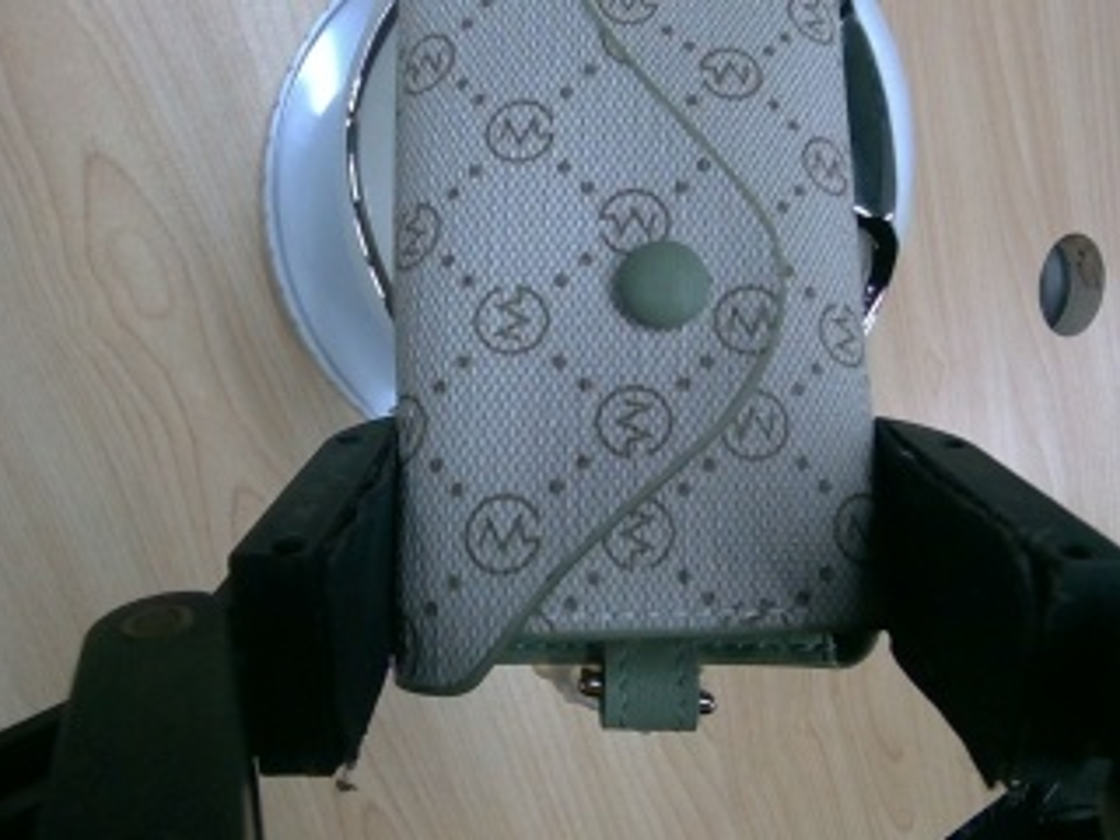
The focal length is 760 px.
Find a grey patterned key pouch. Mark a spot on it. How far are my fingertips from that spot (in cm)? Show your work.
Where the fingertips would meet: pixel (633, 463), depth ≈ 11.2 cm
Grey patterned key pouch: pixel (638, 414), depth ≈ 8.4 cm
Ahead = object depth - fingertip depth = 8.4 - 11.2 = -2.8 cm
Right of the fingertips ≈ -0.2 cm
Down from the fingertips ≈ -0.7 cm
Total distance = √(ahead² + right² + down²) = √((-2.8)² + (-0.2)² + (-0.7)²) = 2.9 cm
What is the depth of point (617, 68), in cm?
9.1
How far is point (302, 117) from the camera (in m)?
0.207
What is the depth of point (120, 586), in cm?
21.5
